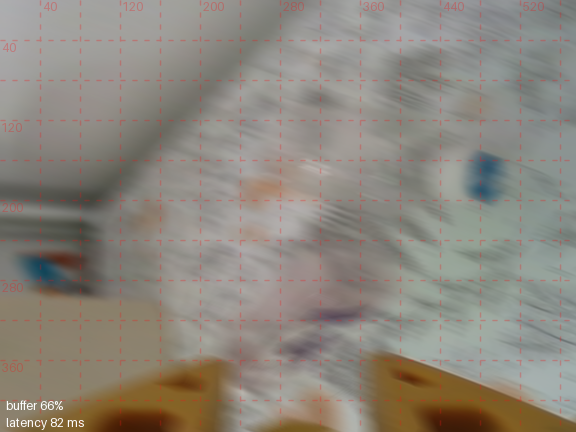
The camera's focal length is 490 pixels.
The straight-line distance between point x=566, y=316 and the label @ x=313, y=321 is 13 centimetres.
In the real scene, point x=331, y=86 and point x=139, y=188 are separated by 38 centimetres, point to point.
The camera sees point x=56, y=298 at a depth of 51 centimetres.
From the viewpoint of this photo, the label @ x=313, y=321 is 29 centimetres away.
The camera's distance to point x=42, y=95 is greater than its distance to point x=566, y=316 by 34 centimetres.
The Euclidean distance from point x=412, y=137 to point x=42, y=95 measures 46 centimetres.
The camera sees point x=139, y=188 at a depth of 67 centimetres.
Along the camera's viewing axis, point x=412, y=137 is 31 centimetres out.
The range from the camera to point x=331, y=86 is 38 centimetres.
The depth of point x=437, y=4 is 30 centimetres.
